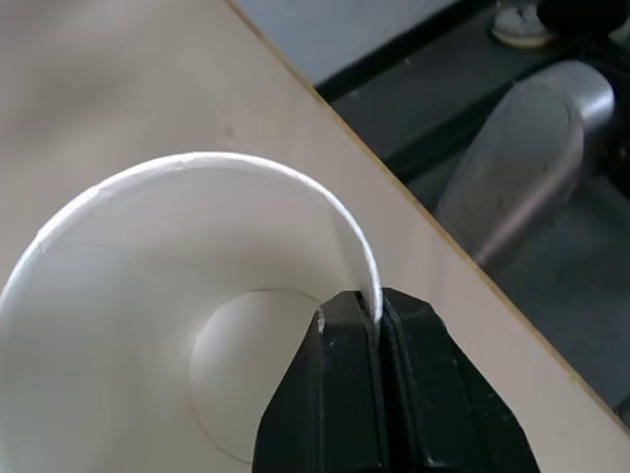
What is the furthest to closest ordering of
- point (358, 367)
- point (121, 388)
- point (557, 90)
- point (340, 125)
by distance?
point (557, 90) > point (340, 125) > point (121, 388) > point (358, 367)

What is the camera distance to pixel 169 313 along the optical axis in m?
0.137

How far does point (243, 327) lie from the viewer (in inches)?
5.81

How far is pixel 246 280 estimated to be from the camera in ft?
0.478

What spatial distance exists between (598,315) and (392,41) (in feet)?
1.984

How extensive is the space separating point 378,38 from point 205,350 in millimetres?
971

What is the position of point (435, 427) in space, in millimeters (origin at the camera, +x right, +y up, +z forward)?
(14, -22, 62)

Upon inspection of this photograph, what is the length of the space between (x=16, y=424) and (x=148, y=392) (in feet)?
0.138

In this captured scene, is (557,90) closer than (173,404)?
No

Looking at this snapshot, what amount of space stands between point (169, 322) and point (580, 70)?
1.335 feet

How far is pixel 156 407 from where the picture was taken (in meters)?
0.132

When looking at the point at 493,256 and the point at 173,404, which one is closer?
the point at 173,404

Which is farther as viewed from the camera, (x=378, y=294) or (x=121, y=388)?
(x=121, y=388)

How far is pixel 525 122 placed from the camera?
1.383 ft

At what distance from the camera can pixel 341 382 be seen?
66 millimetres

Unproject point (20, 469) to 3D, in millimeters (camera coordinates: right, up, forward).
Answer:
(-48, -38, 87)

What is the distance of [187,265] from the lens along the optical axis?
13.1 centimetres

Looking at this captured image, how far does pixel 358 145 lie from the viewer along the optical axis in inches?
11.86

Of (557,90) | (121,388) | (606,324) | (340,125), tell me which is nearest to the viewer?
(121,388)

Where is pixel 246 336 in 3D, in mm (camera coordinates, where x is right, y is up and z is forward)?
(-18, -27, 147)

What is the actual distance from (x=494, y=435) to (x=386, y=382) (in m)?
0.015

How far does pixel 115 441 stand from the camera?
0.112m

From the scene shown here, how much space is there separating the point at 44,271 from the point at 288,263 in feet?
0.183
